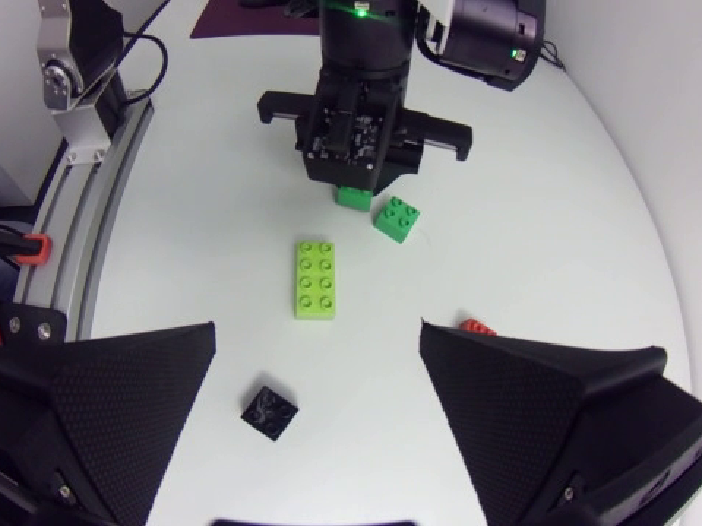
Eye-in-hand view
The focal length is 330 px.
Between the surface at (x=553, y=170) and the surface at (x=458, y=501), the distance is 0.452 m.
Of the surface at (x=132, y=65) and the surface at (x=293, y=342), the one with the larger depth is the surface at (x=132, y=65).
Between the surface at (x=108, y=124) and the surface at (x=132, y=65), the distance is 0.233 m.
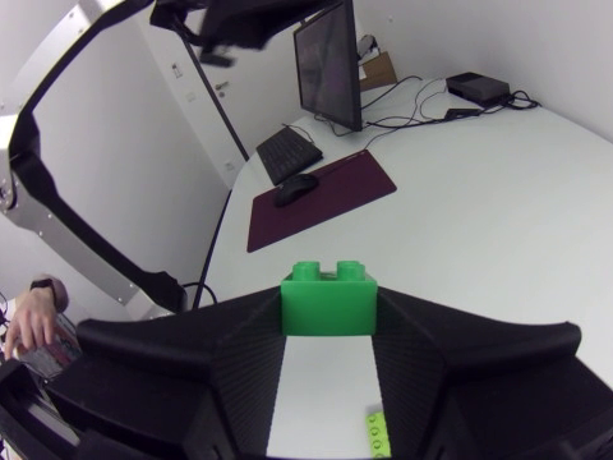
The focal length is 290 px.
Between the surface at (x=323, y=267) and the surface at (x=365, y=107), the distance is 0.825 m.
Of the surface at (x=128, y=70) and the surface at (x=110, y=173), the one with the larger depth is the surface at (x=128, y=70).
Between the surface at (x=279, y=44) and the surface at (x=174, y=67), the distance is 0.992 m.
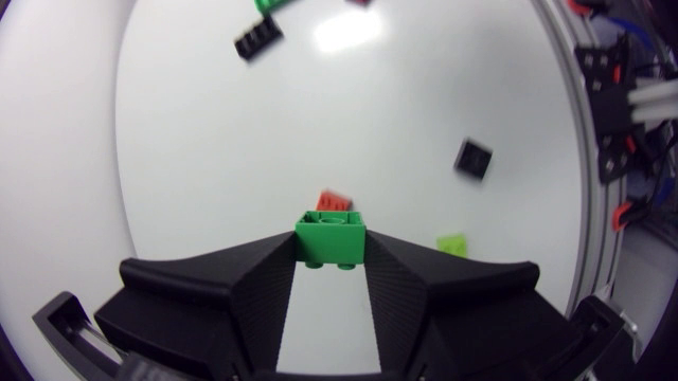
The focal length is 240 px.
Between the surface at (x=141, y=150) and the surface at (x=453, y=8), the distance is 0.590 m.
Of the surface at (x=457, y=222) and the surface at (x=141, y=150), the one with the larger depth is the surface at (x=141, y=150).
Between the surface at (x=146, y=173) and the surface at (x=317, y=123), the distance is 0.380 m.
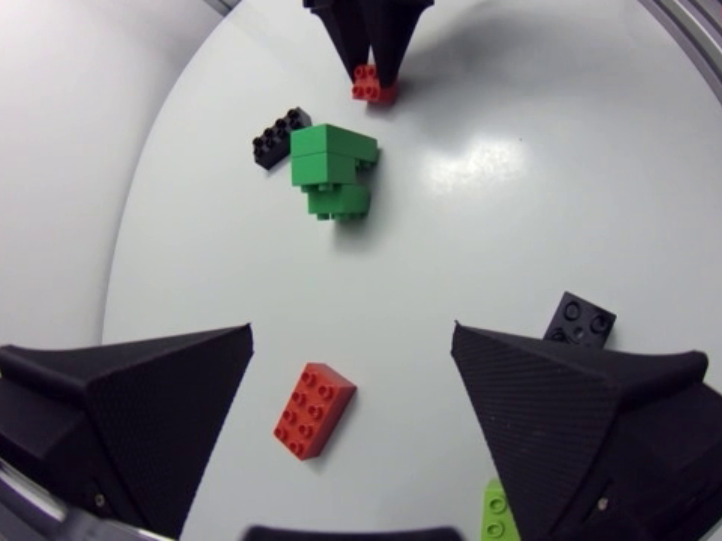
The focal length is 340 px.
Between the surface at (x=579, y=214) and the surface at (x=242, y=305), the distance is 0.273 m.
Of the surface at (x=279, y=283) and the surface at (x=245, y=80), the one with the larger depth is the surface at (x=245, y=80).
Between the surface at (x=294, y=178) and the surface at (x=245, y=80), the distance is 0.323 m.
